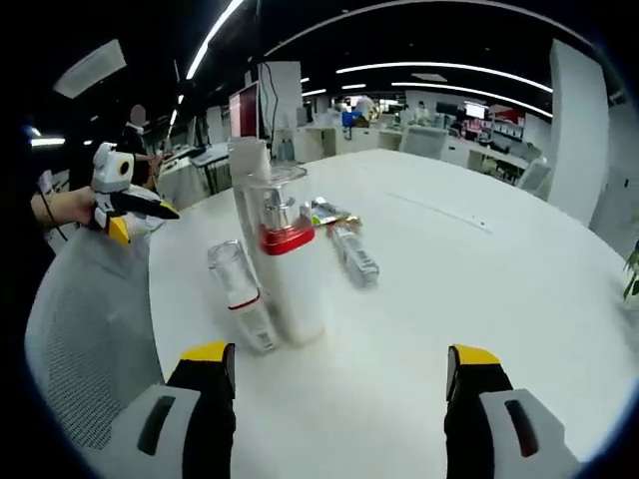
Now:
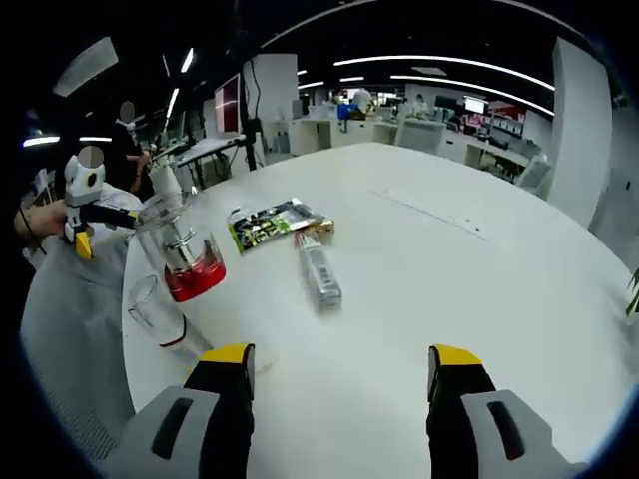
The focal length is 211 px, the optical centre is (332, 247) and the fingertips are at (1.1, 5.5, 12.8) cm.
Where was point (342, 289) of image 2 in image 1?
[379, 267]
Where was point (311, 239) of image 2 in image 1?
[343, 229]
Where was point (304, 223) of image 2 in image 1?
[332, 218]
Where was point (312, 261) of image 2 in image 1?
[349, 246]
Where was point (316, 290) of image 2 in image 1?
[355, 269]
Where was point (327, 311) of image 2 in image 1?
[367, 286]
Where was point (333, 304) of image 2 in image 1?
[372, 280]
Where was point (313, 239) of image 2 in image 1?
[345, 229]
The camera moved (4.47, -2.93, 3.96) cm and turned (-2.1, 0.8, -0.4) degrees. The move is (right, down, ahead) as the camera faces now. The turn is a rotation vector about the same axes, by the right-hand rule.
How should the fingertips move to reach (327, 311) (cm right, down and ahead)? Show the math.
In image 1: (367, 286)
Lens distortion: small
Without the rotation = (367, 286) rotated by (2.1, -0.8, 0.4) degrees = (364, 278)
Disparity in x = 364 - 327 = 37 px
Pixels from centre = 364 - 332 = 32 px
Depth = (focal length × move right - pixels from centre × move ahead) / disparity = (211 × 4.47 - 32 × 3.96) / 37 = (943.17 - 126.72) / 37 = 816.45 / 37 = 22.1 cm
Right of the camera ≈ -0.5 cm
Down from the camera ≈ 6.9 cm
Offset = (right, down, depth) - fingertips = (-0.5, 6.9, 22.1) - (1.1, 5.5, 12.8) = (-1.6, 1.4, 9.3) cm
Between the fingers? no
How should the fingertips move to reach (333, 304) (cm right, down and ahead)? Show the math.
In image 1: (372, 280)
Lens distortion: small
Without the rotation = (372, 280) rotated by (2.1, -0.8, 0.4) degrees = (369, 272)
Disparity in x = 369 - 333 = 36 px
Pixels from centre = 369 - 332 = 37 px
Depth = (focal length × move right - pixels from centre × move ahead) / disparity = (211 × 4.47 - 37 × 3.96) / 36 = (943.17 - 146.52) / 36 = 796.65 / 36 = 22.1 cm
Right of the camera = (x - centre x) × depth / focal length = (333 - 332) × 22.1 / 211 = 0.1 cm
Down from the camera = (y - centre y) × depth / focal length = (304 - 247) × 22.1 / 211 = 6.0 cm
Offset = (right, down, depth) - fingertips = (0.1, 6.0, 22.1) - (1.1, 5.5, 12.8) = (-1.0, 0.5, 9.3) cm
Between the fingers? no
